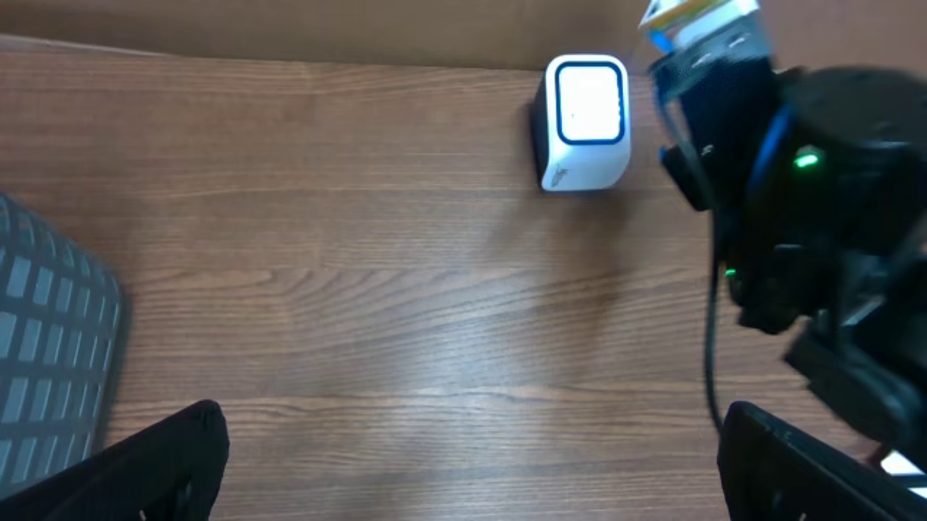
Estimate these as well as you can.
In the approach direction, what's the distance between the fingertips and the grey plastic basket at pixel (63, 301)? Around 210 millimetres
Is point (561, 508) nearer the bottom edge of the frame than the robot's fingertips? Yes
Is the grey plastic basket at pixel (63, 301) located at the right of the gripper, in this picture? No
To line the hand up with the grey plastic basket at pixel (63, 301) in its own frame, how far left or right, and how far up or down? Left by 284 millimetres, down by 97 millimetres
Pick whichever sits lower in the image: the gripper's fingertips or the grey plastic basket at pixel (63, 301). The gripper's fingertips
